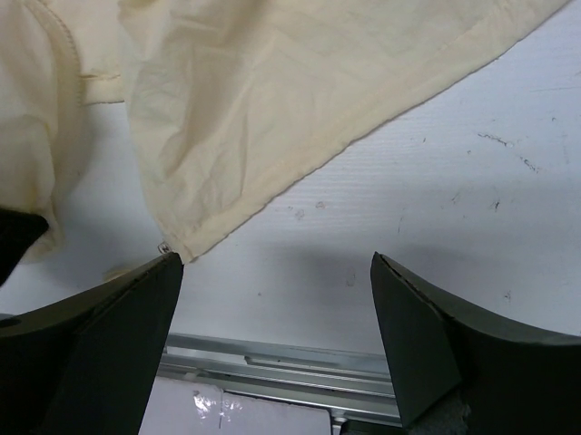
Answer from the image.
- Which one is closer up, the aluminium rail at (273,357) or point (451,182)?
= point (451,182)
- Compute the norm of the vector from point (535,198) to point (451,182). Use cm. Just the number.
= 4.3
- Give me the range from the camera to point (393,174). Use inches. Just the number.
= 8.2
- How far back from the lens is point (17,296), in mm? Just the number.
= 336
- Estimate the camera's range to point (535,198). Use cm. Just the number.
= 18.9
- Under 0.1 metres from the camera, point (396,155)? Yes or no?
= no
